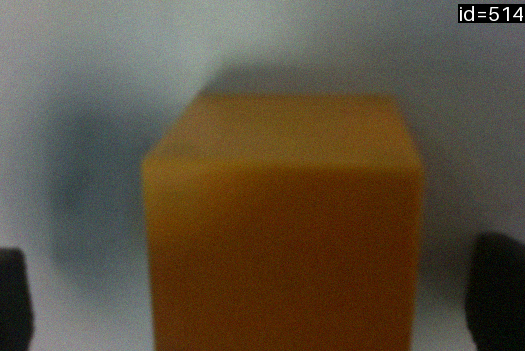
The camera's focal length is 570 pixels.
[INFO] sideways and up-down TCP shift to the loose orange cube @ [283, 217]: Right: 0.5 centimeters, up: 2.7 centimeters.
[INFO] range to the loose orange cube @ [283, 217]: 8.9 centimeters.
